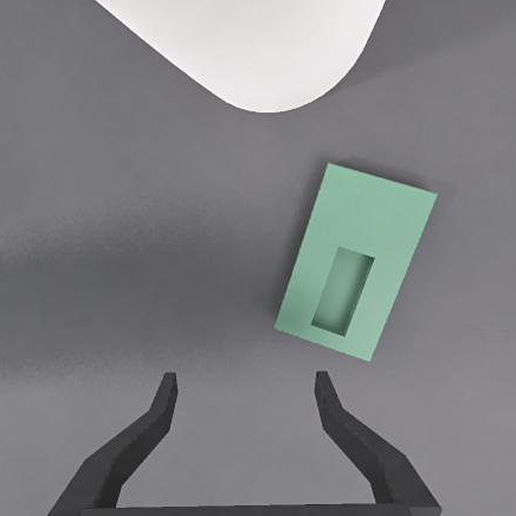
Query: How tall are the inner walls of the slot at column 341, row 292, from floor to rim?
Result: 0.9 cm
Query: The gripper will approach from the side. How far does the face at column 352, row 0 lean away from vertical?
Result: 3 deg
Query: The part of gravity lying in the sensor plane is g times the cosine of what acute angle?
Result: 77 deg
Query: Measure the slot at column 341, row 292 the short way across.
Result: 1.8 cm
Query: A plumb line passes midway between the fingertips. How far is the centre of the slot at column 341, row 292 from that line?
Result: 5.1 cm
